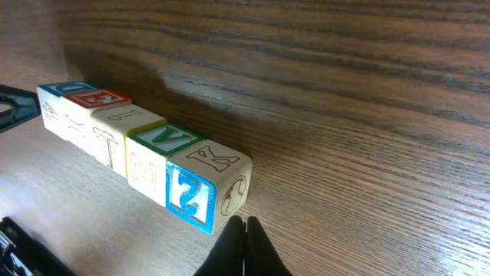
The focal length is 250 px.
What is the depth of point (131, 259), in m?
0.237
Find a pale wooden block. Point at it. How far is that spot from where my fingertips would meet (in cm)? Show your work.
Where the fingertips would meet: at (242, 228), depth ≈ 9.5 cm
Pale wooden block: at (208, 169), depth ≈ 11.2 cm
Ahead = object depth − fingertip depth = 11.2 − 9.5 = 1.7 cm
Right of the fingertips ≈ -1.5 cm
Down from the fingertips ≈ -2.1 cm
Total distance = √(ahead² + right² + down²) = √(1.7² + (-1.5)² + (-2.1)²) = 3.1 cm
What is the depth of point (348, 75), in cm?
9.2
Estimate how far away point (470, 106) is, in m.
0.077
